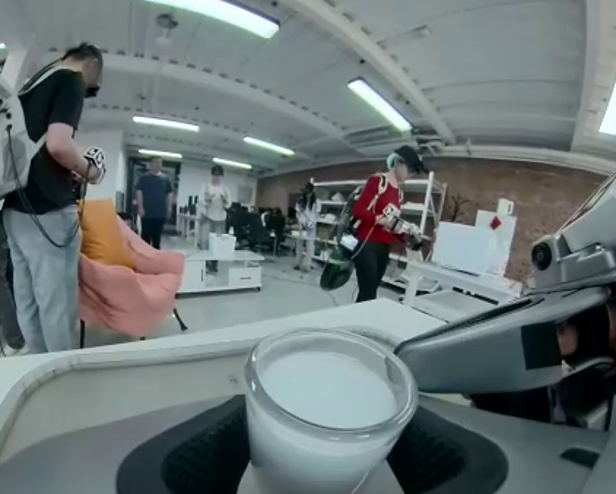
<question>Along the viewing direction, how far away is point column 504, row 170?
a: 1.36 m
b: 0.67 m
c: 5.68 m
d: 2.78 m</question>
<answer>d</answer>
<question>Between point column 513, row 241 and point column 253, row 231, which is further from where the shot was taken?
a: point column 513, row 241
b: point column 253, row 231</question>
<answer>b</answer>
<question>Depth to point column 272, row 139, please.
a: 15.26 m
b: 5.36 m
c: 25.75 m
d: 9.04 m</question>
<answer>b</answer>
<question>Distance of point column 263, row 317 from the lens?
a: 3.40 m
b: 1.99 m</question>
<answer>b</answer>
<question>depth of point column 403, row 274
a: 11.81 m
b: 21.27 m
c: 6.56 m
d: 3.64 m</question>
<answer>d</answer>
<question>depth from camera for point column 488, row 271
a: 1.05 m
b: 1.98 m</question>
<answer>a</answer>
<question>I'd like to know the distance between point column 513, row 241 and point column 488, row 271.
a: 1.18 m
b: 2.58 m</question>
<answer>b</answer>
